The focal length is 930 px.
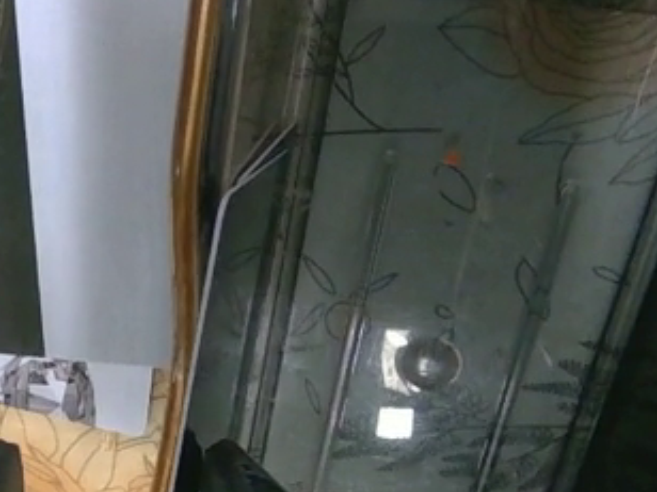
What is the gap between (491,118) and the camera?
0.179m

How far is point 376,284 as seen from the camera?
190mm

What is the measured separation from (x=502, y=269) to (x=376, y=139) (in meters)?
0.035

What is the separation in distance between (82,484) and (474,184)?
11.2 cm

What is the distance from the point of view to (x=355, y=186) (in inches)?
7.25

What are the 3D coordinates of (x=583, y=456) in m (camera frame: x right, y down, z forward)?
(0.049, 0.043, 0.196)

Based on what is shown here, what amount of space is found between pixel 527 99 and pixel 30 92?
3.64 inches

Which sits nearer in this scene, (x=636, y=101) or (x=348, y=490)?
(x=636, y=101)

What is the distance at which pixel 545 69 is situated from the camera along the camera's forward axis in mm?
176

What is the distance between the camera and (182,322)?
0.189 meters

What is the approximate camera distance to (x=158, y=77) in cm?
17.6

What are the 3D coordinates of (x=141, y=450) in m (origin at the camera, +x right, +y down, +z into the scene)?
(-0.043, 0.047, 0.207)

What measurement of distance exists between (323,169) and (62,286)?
2.35 inches

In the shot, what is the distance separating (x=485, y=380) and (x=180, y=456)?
0.065m

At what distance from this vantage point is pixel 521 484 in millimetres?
200

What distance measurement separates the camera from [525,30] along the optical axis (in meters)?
0.174

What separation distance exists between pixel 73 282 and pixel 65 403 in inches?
1.22

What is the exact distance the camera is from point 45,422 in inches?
8.17

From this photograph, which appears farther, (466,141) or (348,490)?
(348,490)

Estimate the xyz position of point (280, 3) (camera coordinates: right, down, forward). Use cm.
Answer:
(-1.0, -4.4, 17.5)
